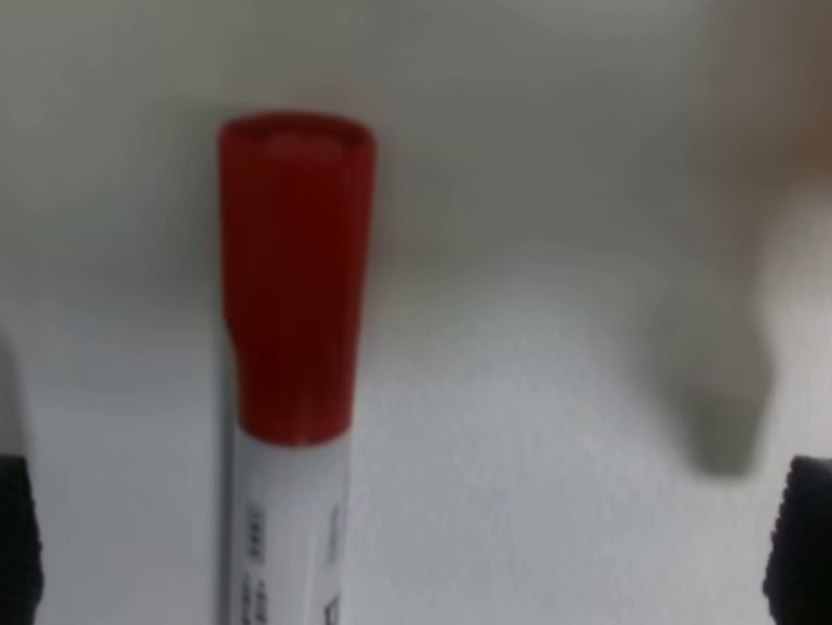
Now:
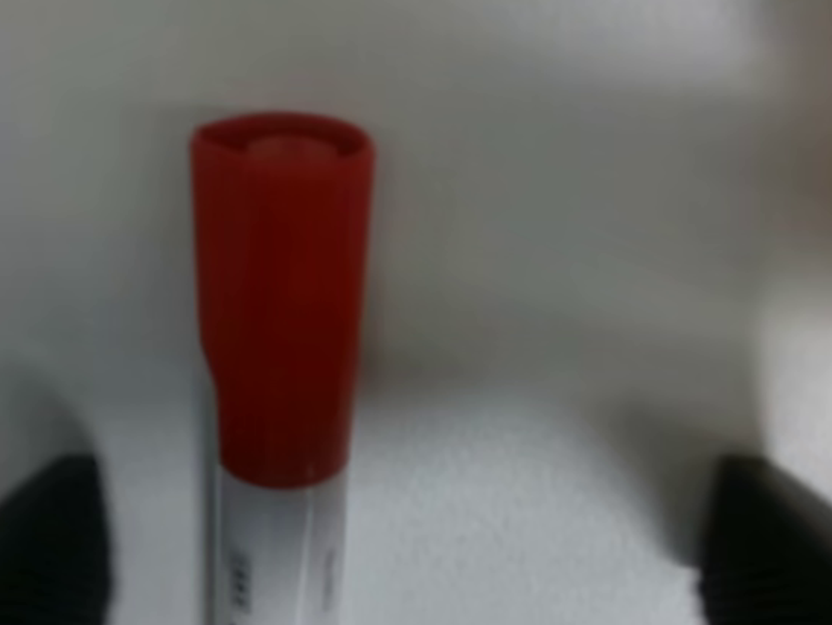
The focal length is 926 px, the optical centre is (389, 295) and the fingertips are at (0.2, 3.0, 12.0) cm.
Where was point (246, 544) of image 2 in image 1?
[261, 499]
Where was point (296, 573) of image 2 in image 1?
[304, 526]
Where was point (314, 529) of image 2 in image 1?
[321, 485]
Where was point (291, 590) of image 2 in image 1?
[300, 542]
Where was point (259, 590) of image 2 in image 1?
[272, 542]
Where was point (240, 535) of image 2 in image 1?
[256, 490]
